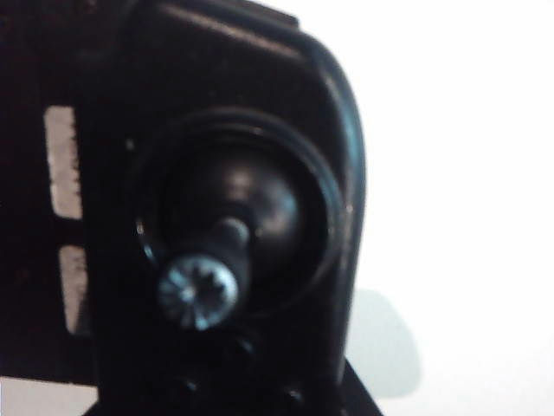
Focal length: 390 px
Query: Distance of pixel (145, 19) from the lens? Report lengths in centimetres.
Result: 5.7 cm
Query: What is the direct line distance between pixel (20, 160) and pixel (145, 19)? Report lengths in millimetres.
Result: 37 mm
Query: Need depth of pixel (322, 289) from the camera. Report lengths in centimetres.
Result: 6.7 cm
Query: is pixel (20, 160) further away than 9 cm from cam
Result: no
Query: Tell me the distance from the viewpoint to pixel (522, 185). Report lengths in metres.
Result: 0.095 m
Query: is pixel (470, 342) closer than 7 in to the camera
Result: yes
